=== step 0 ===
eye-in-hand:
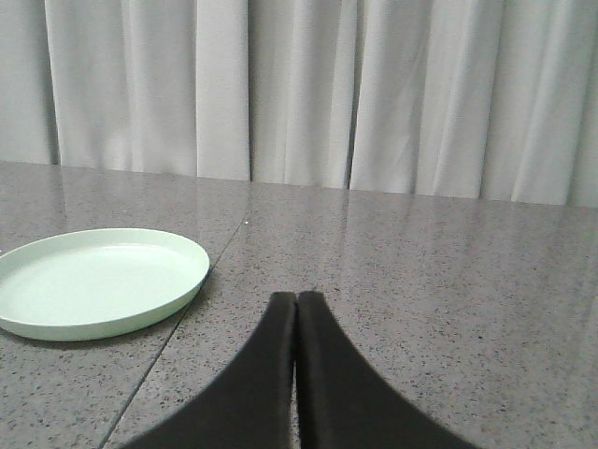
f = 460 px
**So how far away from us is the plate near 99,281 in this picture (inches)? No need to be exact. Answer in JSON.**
{"result_in": 17}

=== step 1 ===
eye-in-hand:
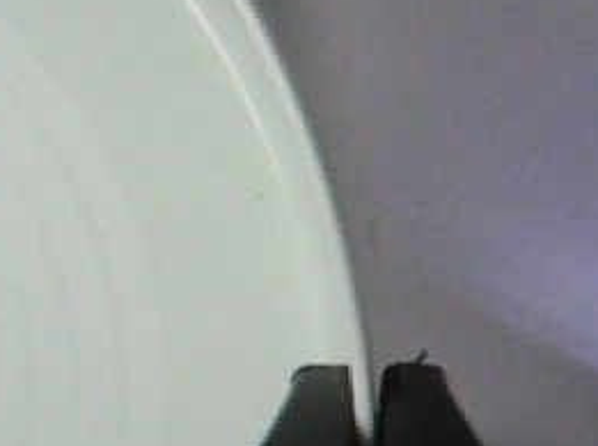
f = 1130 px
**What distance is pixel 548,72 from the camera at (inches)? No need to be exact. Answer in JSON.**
{"result_in": 47}

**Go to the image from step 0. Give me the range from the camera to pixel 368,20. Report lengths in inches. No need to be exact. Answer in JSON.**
{"result_in": 28}

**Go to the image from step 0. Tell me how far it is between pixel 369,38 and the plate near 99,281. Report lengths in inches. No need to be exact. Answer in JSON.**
{"result_in": 21}

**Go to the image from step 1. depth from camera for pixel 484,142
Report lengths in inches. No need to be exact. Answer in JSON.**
{"result_in": 47}

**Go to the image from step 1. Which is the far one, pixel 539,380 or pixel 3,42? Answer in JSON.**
{"result": "pixel 539,380"}

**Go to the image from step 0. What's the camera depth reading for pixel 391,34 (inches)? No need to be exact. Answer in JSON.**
{"result_in": 28}

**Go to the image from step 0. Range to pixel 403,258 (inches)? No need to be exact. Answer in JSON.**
{"result_in": 21}

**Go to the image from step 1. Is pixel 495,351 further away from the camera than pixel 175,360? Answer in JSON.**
{"result": true}

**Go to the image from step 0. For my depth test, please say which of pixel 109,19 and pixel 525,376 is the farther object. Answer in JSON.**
{"result": "pixel 109,19"}

